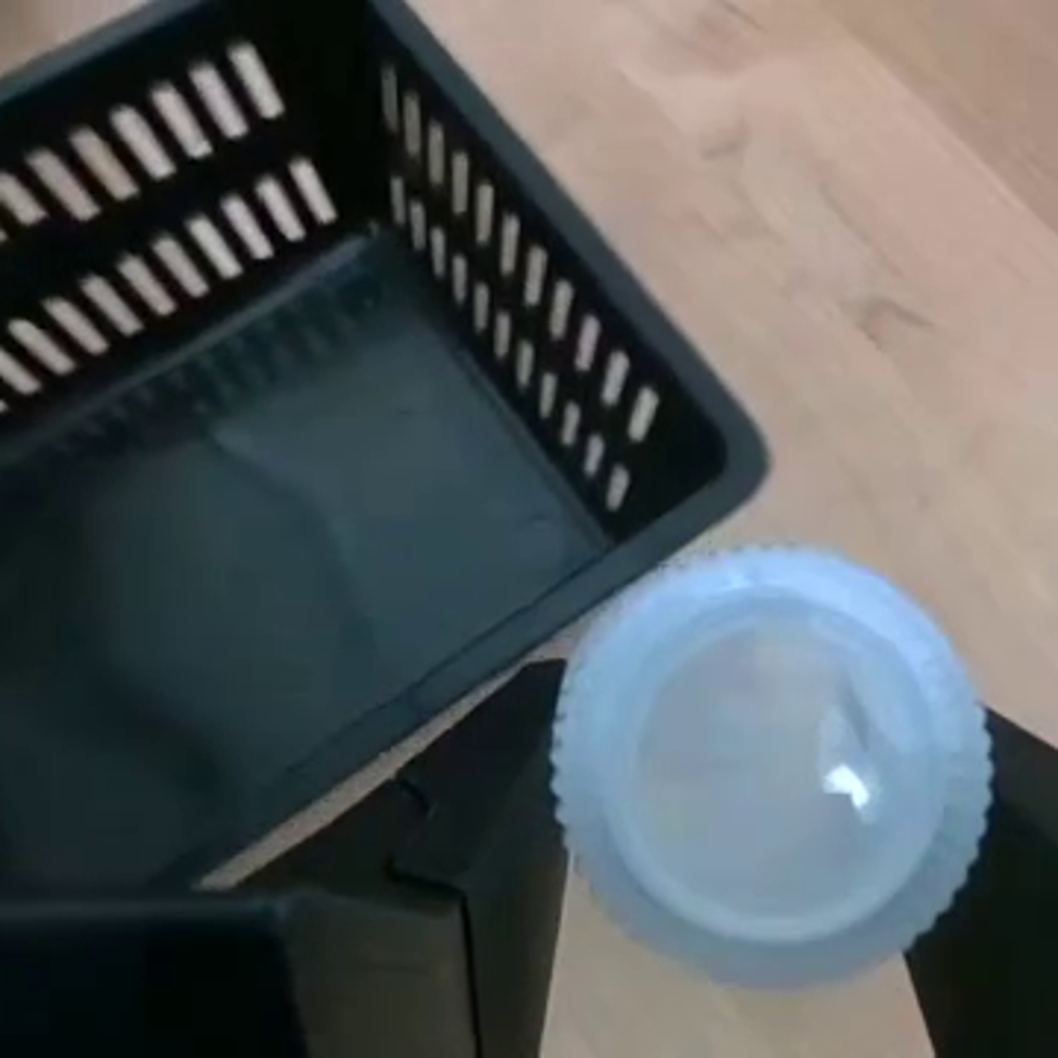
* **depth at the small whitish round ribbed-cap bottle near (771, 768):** 64mm
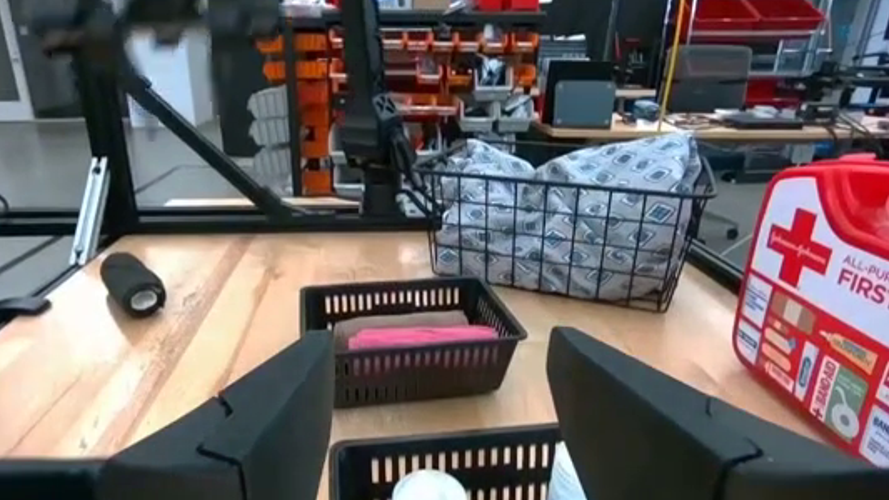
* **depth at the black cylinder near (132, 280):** 518mm
